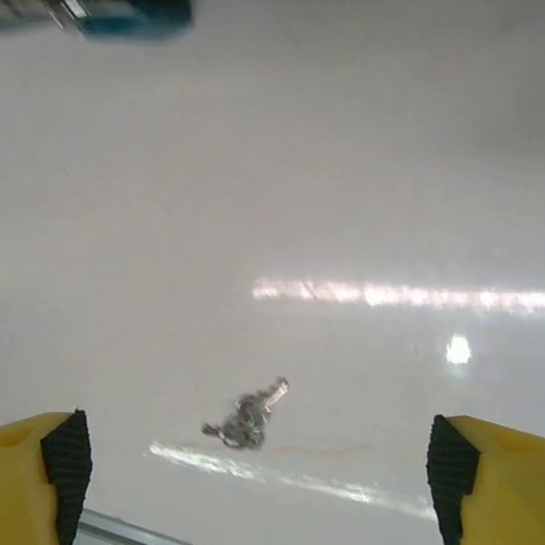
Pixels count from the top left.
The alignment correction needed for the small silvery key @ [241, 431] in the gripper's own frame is 7 mm to the left and 99 mm down.
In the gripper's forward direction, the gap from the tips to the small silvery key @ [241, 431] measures 99 mm.
